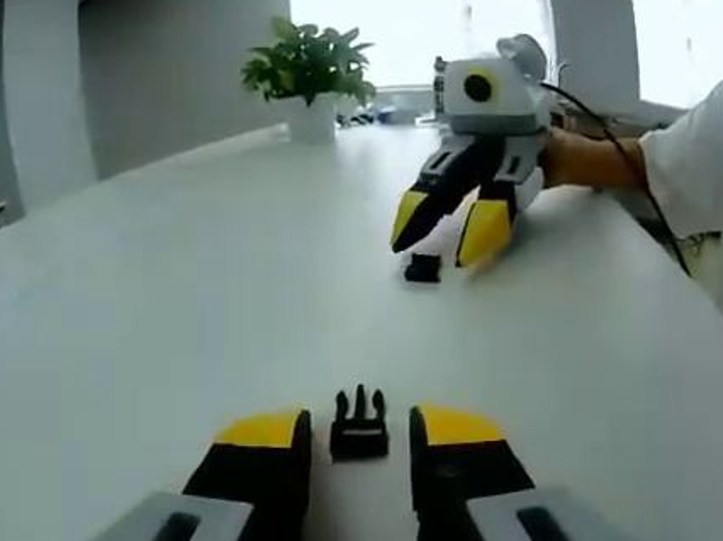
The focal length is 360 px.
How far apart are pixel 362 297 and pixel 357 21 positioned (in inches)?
98.55

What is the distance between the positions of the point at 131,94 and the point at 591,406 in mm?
3614

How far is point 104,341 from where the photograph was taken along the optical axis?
175 millimetres

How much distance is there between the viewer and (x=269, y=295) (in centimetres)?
21.8

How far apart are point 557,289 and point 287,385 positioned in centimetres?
16.4

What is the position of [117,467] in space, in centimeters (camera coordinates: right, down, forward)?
(-9.5, 8.1, 10.3)

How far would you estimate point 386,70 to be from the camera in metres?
2.174

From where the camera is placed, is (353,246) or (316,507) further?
(353,246)

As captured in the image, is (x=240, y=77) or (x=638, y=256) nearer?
(x=638, y=256)

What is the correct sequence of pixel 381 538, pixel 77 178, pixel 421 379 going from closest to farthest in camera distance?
pixel 381 538 → pixel 421 379 → pixel 77 178

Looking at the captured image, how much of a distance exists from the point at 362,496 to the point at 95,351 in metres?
0.171

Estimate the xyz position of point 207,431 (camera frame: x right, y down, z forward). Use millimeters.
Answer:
(-61, 66, 126)

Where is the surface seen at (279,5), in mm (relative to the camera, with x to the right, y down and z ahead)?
(-572, -1860, 1989)

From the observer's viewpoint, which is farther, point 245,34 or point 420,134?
point 245,34

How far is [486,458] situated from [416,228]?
0.185 metres

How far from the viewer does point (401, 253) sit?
10.12 inches

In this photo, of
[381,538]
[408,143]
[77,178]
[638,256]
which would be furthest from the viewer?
[77,178]

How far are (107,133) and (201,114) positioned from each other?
1258 millimetres

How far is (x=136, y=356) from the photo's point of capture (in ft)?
0.543

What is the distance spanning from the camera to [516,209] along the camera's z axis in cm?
22.8

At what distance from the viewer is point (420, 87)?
2141 mm

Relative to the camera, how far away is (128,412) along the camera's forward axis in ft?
0.425

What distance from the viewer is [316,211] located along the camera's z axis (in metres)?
0.357
